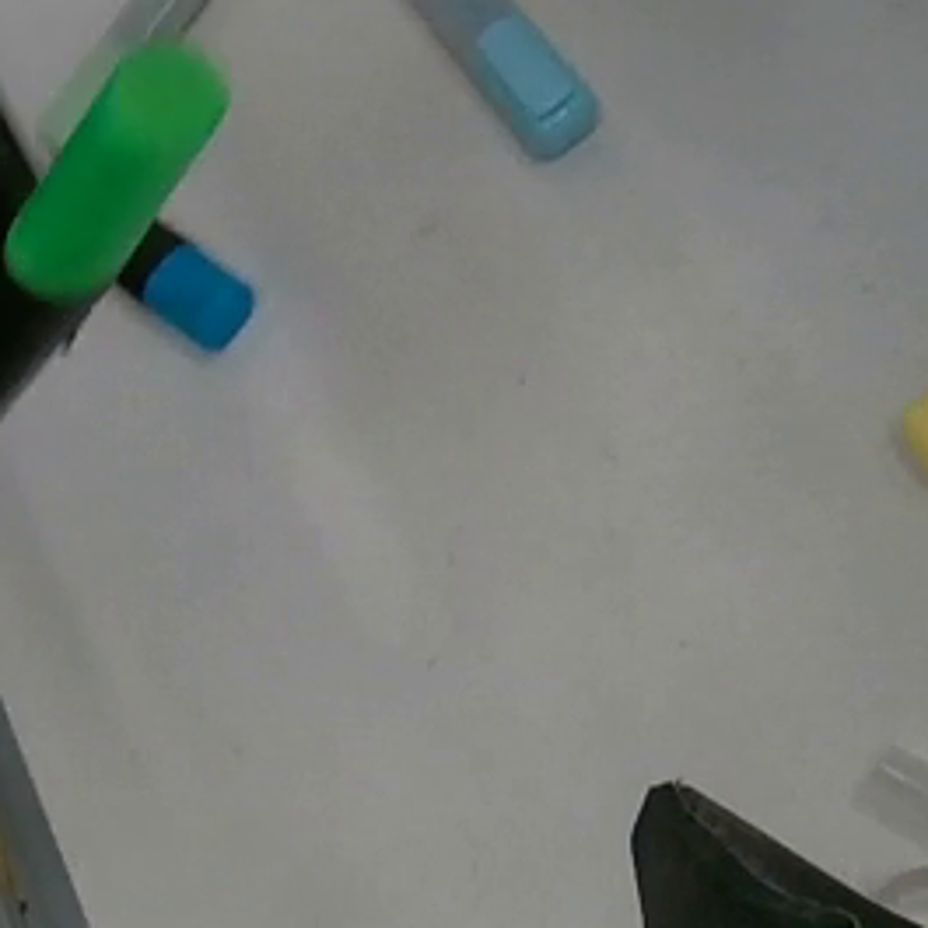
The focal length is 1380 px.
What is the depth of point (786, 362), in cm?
37.7
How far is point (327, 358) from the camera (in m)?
0.442
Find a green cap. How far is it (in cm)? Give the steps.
Pixel: (106, 183)
Edges: (34, 291), (196, 54)
Apparent span = √((196 - 34)² + (291 - 54)²) = 287 px
Actual span ≈ 4.0 cm
Depth = focal length × actual span / apparent span = 1380 × 4.0 / 287 = 19.2 cm
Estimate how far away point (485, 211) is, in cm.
43.1
